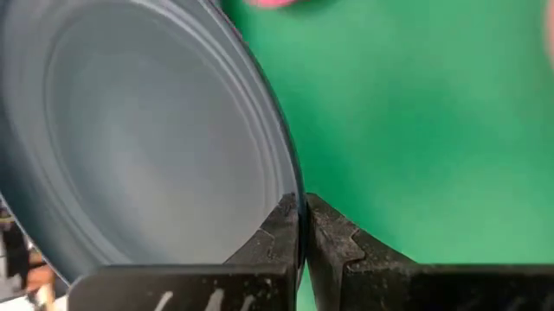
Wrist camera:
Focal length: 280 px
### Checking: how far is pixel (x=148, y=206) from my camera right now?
Pixel (x=148, y=206) is at a depth of 0.173 m.

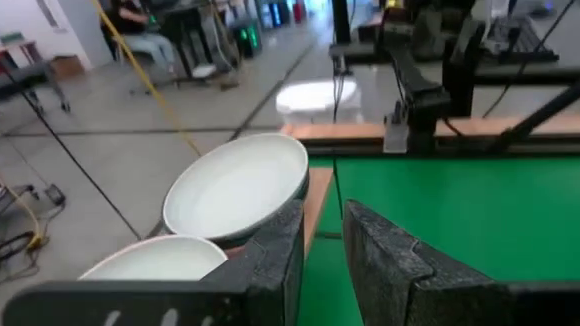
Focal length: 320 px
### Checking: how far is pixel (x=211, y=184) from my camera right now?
Pixel (x=211, y=184) is at a depth of 0.432 m.

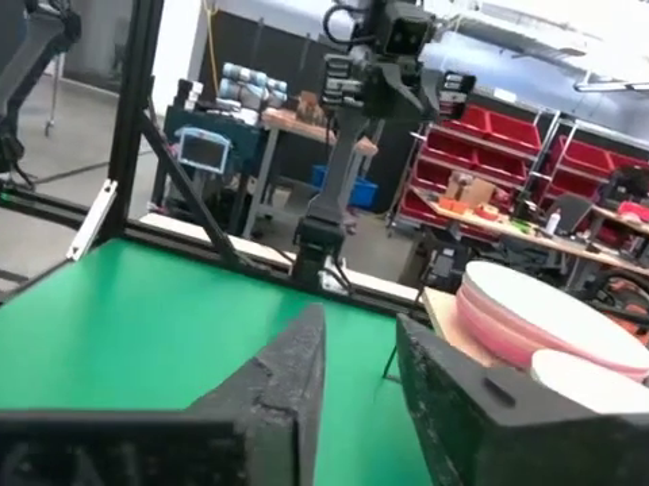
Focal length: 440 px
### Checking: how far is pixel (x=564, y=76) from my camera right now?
Pixel (x=564, y=76) is at a depth of 4.444 m.

